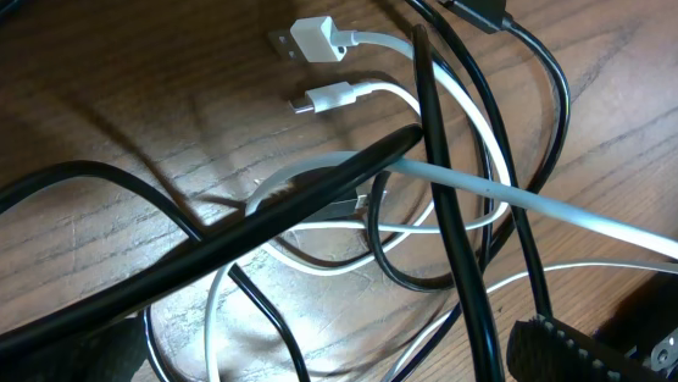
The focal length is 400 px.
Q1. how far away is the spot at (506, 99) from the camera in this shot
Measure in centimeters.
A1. Roughly 19cm.

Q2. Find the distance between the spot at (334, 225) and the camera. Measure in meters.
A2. Roughly 0.16m.

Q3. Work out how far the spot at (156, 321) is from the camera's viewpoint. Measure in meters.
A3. Roughly 0.15m.

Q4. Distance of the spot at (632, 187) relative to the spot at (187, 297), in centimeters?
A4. Roughly 27cm.

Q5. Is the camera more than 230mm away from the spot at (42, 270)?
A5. No.

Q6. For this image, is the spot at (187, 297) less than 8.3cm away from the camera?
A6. No.

